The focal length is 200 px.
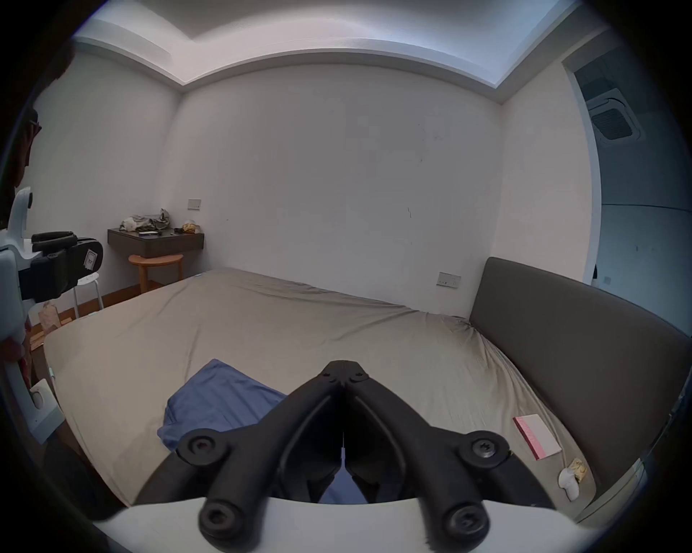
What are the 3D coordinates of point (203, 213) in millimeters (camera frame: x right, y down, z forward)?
(-1246, -550, 1445)

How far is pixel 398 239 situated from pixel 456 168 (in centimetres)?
68.4

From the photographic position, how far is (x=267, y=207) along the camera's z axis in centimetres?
137.7

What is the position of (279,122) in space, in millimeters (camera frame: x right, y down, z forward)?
(-508, -1186, 1222)

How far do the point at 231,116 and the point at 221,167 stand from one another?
0.494 metres

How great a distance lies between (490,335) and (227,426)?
135.0 cm

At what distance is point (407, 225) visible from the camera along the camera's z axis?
4.280ft

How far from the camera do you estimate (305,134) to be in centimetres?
123.3

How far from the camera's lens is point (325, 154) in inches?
49.39

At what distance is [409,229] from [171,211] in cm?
221.1

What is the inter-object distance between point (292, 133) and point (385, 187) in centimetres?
80.1

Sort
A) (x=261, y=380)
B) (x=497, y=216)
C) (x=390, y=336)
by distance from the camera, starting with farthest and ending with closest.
(x=497, y=216)
(x=390, y=336)
(x=261, y=380)

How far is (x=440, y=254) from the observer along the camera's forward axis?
1317 millimetres

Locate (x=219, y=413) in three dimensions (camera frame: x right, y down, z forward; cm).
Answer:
(-31.3, 33.9, 36.7)

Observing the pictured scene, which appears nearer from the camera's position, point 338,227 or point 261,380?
point 261,380

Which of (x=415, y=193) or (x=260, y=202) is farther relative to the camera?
(x=260, y=202)

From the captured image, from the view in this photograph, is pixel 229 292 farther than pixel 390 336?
Yes

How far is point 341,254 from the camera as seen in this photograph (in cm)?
139.4

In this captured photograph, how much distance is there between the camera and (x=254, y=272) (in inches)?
58.93

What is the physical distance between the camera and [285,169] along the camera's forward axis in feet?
4.279

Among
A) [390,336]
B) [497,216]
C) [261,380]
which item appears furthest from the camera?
[497,216]

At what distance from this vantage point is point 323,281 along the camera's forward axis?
4.751 feet

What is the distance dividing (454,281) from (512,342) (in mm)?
626
